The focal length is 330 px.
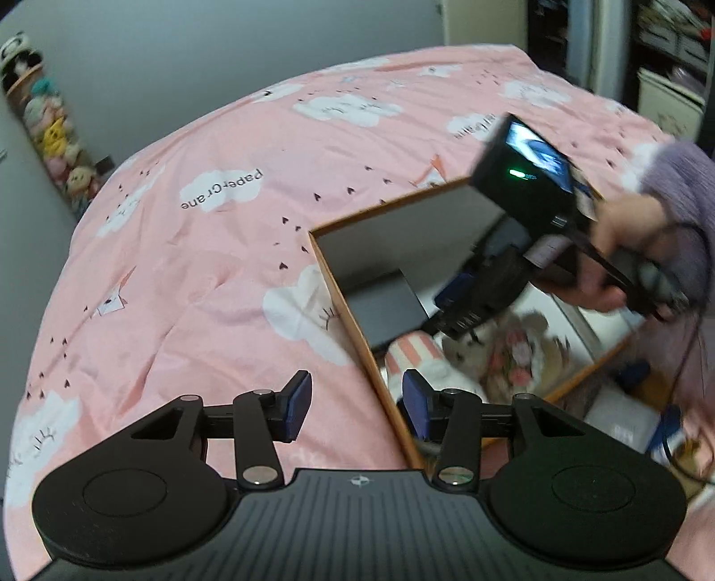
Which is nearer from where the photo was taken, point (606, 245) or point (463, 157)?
point (606, 245)

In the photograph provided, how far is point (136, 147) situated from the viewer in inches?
58.99

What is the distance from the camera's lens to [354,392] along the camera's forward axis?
294mm

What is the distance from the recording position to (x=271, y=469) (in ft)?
0.208

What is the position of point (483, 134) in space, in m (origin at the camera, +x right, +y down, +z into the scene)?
(0.249, -0.329, 0.575)

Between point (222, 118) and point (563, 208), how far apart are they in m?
0.793

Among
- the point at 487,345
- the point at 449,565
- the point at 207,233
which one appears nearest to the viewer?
the point at 449,565

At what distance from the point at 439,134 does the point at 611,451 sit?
25.81 inches

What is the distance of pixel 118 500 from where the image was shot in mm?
42

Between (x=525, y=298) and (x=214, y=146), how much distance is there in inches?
25.50

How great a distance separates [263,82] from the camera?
1553mm

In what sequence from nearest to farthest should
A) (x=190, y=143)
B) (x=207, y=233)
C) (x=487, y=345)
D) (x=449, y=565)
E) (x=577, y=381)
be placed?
(x=449, y=565)
(x=577, y=381)
(x=487, y=345)
(x=207, y=233)
(x=190, y=143)

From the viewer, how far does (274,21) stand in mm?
1307

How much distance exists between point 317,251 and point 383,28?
6.654 ft

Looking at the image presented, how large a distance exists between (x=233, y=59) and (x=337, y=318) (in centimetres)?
182.1

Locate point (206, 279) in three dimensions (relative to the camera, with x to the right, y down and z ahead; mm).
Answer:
(-197, -26, 401)

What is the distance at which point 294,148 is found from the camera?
0.579 m

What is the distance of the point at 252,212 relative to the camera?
20.49 inches

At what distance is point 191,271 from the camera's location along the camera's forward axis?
415 millimetres

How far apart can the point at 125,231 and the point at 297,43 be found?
5.273 ft

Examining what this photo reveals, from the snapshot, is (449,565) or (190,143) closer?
(449,565)

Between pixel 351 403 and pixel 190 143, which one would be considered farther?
pixel 190 143

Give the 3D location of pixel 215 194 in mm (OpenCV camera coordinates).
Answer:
(-258, -189, 544)
